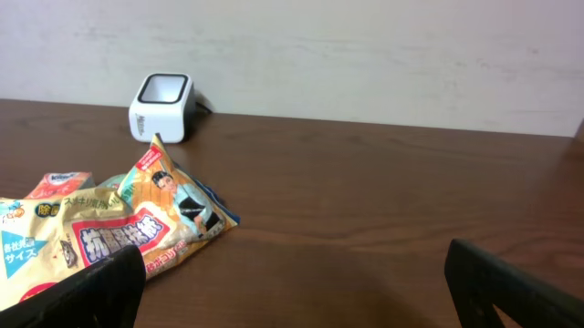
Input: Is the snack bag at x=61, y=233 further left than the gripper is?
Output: Yep.
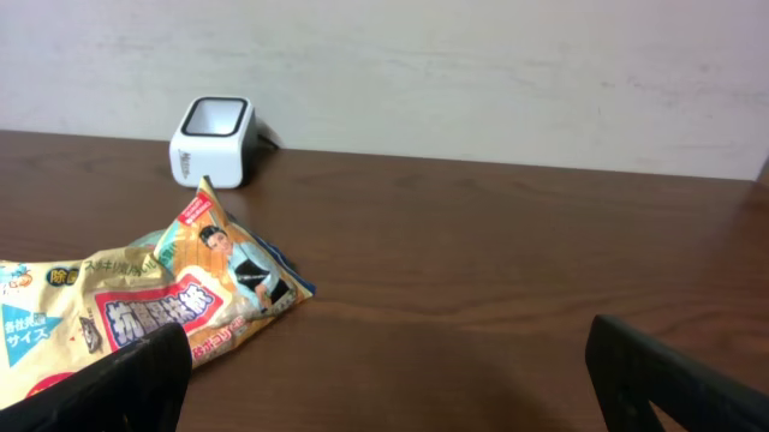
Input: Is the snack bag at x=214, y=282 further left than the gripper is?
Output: Yep.
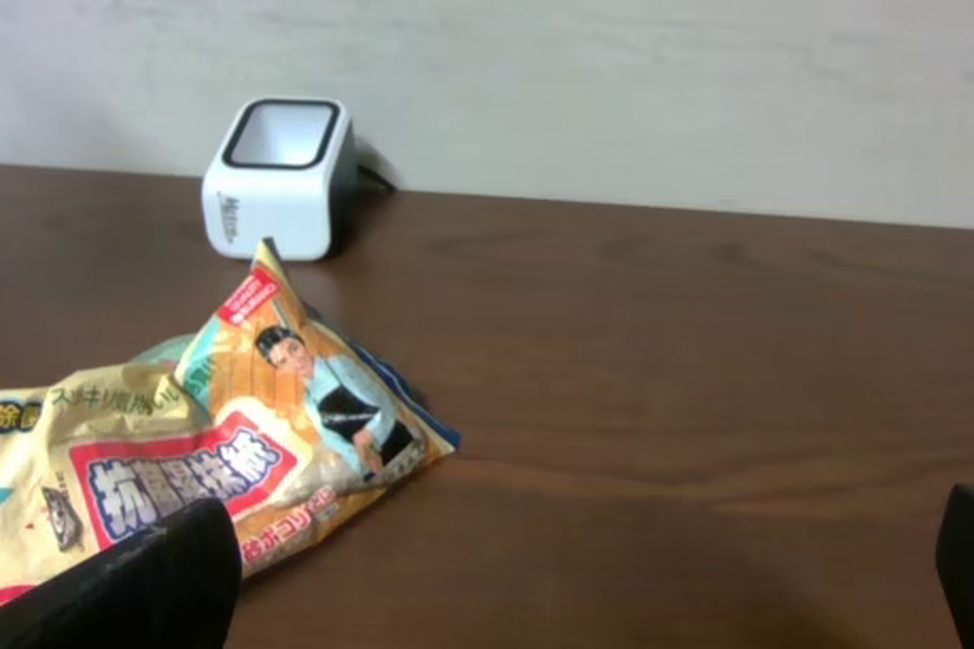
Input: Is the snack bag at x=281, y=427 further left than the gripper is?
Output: Yep.
